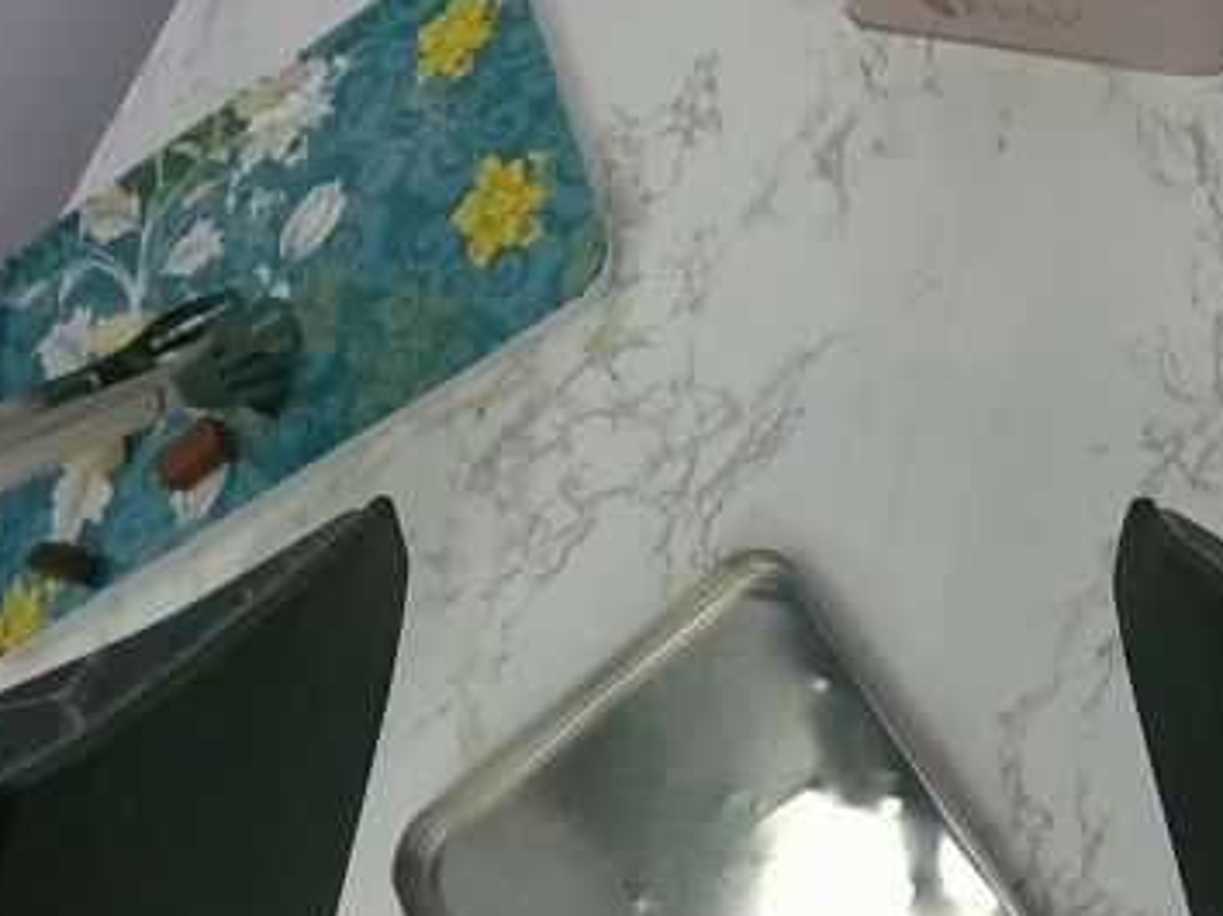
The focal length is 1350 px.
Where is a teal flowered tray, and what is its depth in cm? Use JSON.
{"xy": [399, 188], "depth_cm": 66.4}
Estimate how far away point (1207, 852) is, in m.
0.12
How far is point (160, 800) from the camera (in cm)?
9.1
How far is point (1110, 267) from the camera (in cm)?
47.8
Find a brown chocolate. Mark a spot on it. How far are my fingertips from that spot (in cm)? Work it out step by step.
Where the fingertips would meet: at (754, 545), depth ~ 14.9 cm
Brown chocolate: at (205, 447), depth ~ 62.2 cm
Ahead = object depth - fingertip depth = 62.2 - 14.9 = 47.3 cm
Right of the fingertips ~ -26.0 cm
Down from the fingertips ~ 2.2 cm
Total distance = sqrt(ahead**2 + right**2 + down**2) = sqrt(47.3**2 + (-26.0)**2 + 2.2**2) = 54.0 cm
